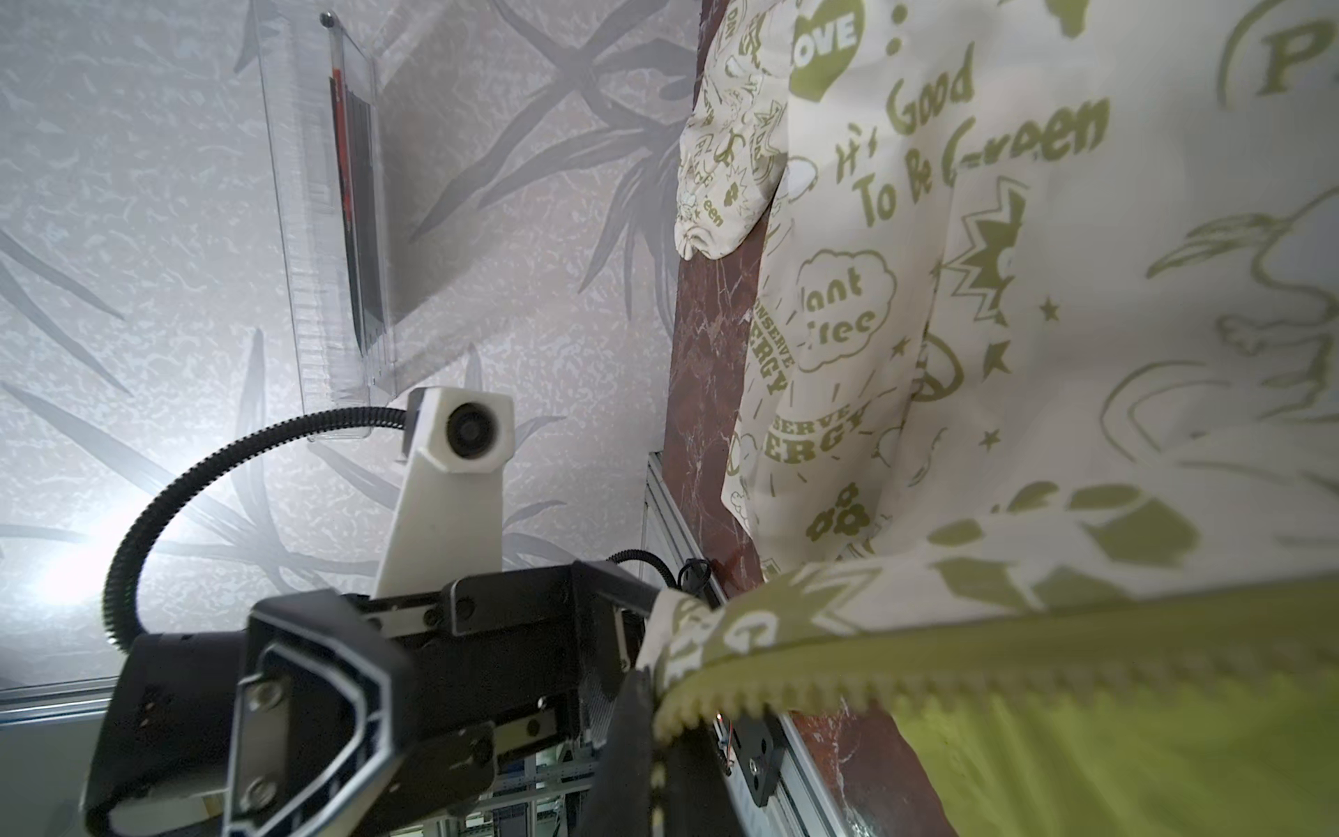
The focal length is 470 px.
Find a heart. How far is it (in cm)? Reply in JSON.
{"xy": [830, 33], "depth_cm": 14.2}
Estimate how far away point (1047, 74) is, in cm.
11.9
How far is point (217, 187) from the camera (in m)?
0.481
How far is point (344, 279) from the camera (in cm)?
43.7
